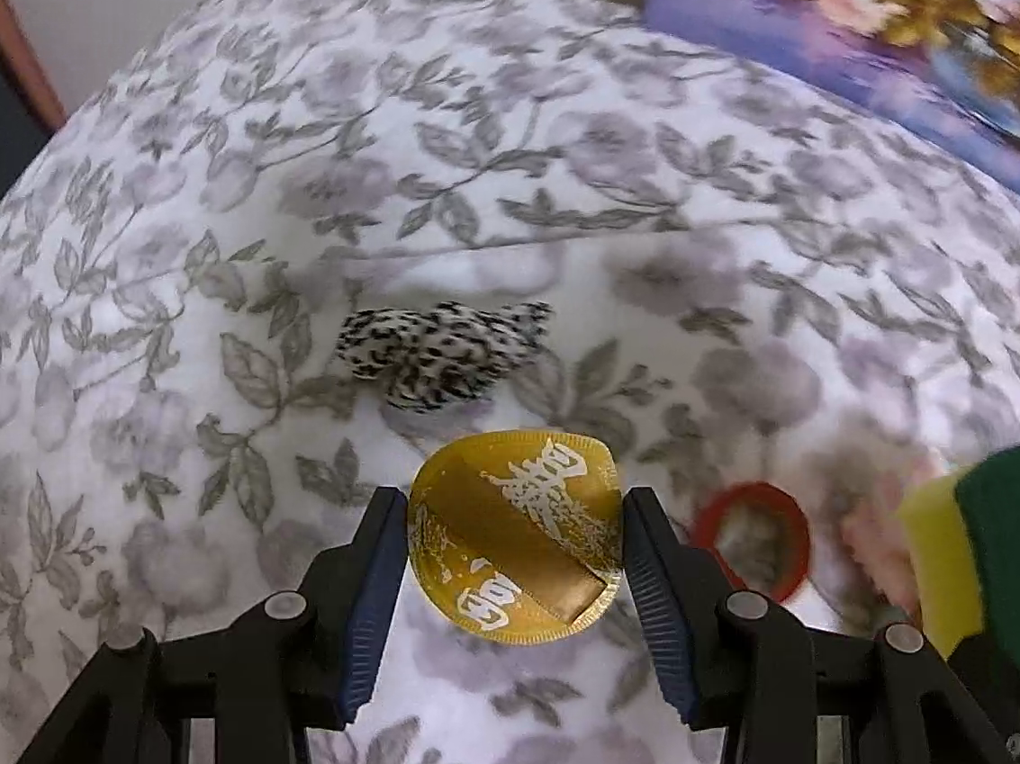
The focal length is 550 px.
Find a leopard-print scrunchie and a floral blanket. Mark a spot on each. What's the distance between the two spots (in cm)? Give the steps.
Leopard-print scrunchie: pixel (440, 355), depth ≈ 21.5 cm
Floral blanket: pixel (332, 148), depth ≈ 33.6 cm
Gap in the image plane ≈ 16.6 cm
Depth gap = 33.6 - 21.5 = 12.1 cm
Distance = √(gap in the image plane² + depth gap²) = √(16.6² + 12.1²) = 20.5 cm
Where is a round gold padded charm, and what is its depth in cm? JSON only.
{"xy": [512, 552], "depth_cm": 10.9}
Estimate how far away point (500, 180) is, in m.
0.32
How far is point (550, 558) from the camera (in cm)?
10.8
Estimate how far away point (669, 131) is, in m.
0.33
